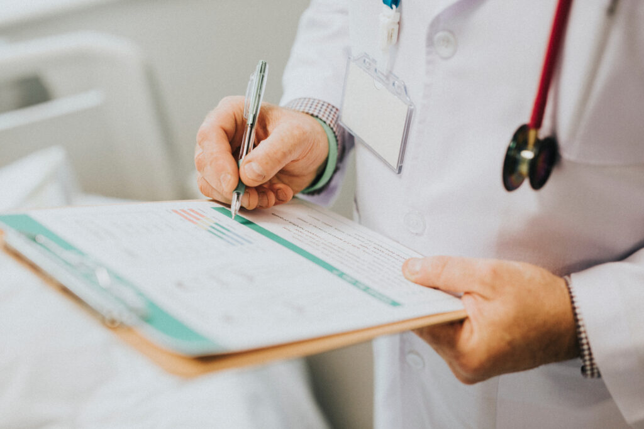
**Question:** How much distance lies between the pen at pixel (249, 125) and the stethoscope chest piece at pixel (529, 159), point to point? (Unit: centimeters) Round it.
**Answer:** 23

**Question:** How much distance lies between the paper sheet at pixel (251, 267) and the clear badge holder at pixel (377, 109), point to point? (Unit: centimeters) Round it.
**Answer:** 20

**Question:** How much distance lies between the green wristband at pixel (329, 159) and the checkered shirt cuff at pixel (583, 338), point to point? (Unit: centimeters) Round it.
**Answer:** 28

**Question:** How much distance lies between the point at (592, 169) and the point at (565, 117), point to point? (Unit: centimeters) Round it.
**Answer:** 5

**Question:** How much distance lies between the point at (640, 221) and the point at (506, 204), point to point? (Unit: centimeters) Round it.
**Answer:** 10

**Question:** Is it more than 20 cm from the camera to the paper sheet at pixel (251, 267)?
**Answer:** Yes.

